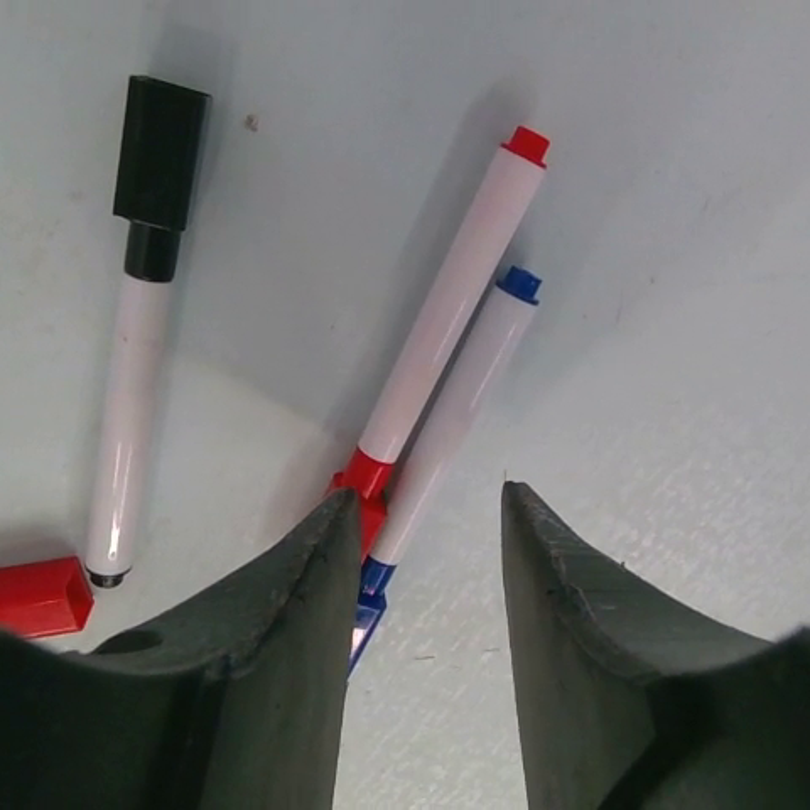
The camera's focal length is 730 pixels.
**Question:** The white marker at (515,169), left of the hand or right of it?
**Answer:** Right.

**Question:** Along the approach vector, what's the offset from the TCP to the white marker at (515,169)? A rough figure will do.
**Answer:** ~4 centimeters.

